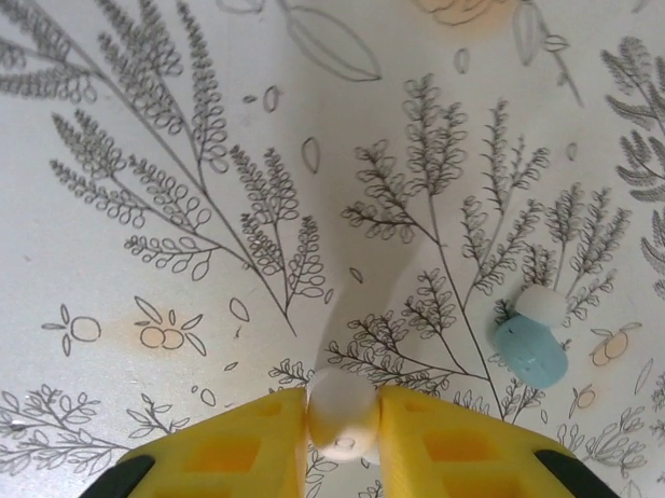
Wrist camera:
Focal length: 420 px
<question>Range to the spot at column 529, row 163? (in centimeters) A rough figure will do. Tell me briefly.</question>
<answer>Estimated at 10 centimeters.</answer>
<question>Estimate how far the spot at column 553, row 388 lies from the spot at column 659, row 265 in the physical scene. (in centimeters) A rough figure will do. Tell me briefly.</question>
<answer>Close to 5 centimeters.</answer>
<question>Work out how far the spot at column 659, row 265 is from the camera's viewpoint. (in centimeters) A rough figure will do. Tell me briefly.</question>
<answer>12 centimeters from the camera.</answer>
